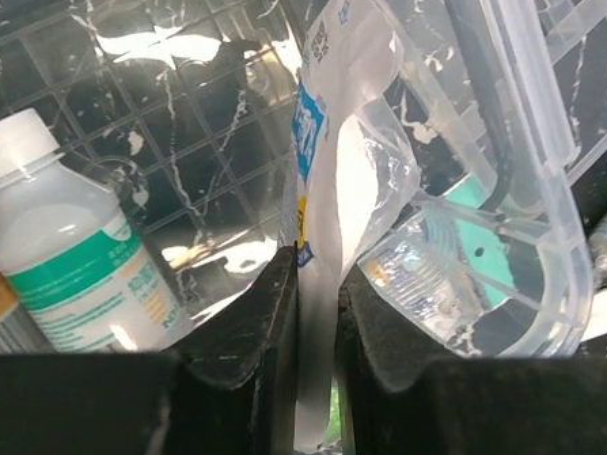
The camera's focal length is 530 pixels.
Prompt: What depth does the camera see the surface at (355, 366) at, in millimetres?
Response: ~71 millimetres.

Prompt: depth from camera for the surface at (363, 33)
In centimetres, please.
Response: ~13.3 centimetres.

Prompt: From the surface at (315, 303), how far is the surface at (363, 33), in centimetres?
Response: ~6.9 centimetres.

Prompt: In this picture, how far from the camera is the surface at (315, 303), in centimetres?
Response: ~12.4 centimetres.

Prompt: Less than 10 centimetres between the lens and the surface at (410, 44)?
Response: No.

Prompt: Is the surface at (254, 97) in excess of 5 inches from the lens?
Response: Yes.

